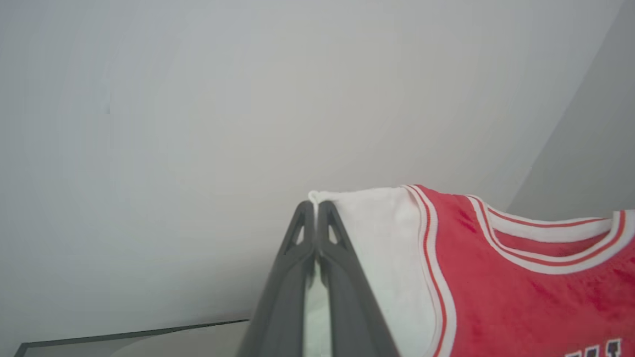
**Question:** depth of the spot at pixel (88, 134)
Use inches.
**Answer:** 14.6 in.

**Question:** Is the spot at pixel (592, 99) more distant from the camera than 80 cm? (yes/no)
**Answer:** No.

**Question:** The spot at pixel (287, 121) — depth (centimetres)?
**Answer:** 42.2 cm.

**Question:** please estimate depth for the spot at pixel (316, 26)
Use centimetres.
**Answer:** 34.5 cm.

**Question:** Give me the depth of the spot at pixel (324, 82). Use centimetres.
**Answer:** 39.0 cm.

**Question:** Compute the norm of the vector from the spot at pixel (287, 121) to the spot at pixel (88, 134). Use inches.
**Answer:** 11.1 in.

